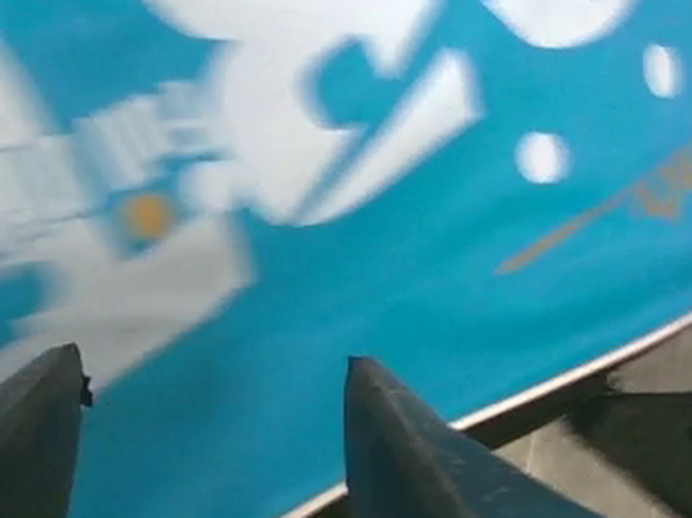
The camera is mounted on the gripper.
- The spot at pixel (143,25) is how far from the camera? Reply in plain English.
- About 21.2 cm.
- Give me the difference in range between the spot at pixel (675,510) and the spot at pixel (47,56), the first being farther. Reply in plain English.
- That's about 6.2 cm.
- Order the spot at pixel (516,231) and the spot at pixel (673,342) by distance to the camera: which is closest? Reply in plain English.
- The spot at pixel (516,231) is closest.
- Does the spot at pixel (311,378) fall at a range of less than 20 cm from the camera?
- no
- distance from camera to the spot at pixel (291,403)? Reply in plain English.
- Close to 23.5 cm.
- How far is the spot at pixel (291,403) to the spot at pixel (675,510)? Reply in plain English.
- 12.0 cm
